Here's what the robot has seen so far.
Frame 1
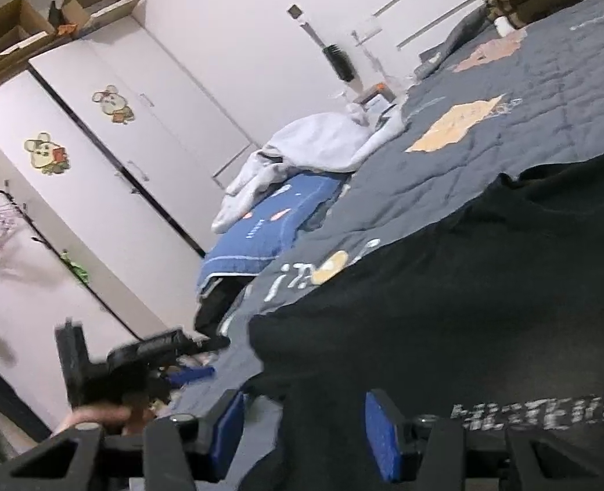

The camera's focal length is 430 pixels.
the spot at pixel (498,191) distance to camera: 36.5cm
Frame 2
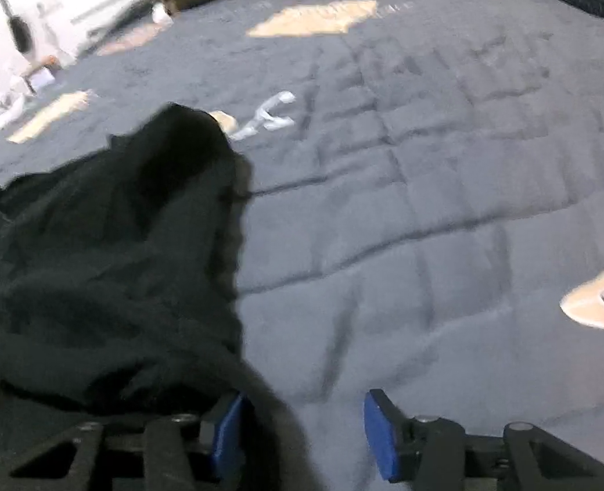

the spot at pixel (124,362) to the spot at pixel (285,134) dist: 22.1cm
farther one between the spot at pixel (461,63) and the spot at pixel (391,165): the spot at pixel (461,63)
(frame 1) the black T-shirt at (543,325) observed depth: 24.2cm
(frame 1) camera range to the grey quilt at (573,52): 62.9cm
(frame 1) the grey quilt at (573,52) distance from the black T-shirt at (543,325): 66.4cm
